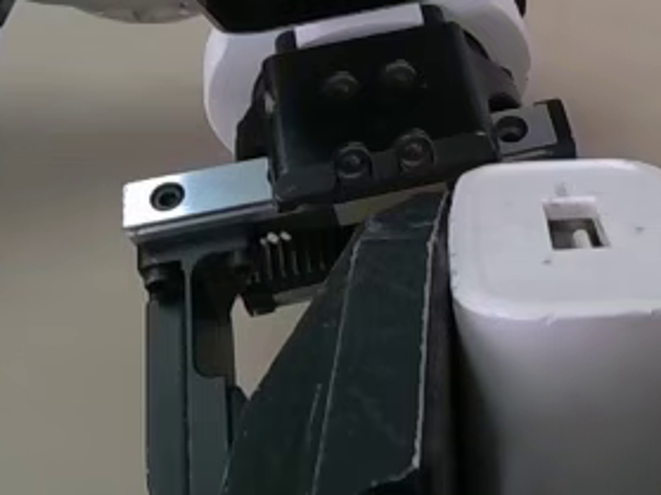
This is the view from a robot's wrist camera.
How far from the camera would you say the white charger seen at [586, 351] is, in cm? 6.8
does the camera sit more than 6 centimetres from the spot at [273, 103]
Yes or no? yes
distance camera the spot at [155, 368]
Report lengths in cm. 15.0
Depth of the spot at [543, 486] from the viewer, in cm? 7.3
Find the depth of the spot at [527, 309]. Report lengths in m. 0.069
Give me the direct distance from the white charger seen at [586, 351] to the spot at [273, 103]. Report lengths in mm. 101
